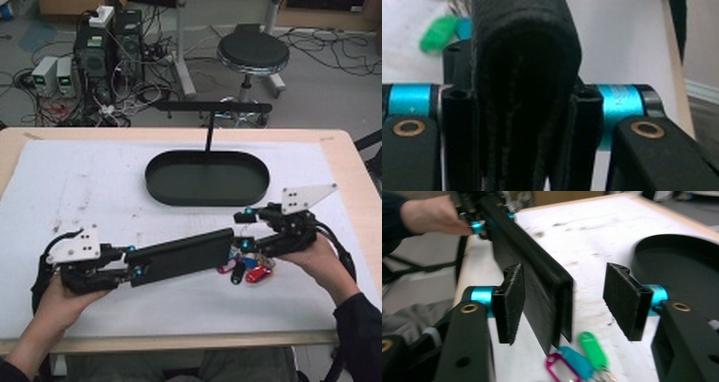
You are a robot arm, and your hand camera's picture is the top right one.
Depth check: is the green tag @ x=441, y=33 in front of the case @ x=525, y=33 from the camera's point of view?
no
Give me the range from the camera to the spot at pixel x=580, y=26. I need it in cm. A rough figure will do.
~32 centimeters
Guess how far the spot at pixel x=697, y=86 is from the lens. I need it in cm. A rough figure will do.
~142 centimeters
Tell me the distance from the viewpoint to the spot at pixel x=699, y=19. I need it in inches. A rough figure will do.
~72 inches
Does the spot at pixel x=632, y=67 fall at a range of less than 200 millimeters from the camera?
no
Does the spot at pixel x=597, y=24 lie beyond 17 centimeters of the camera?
yes
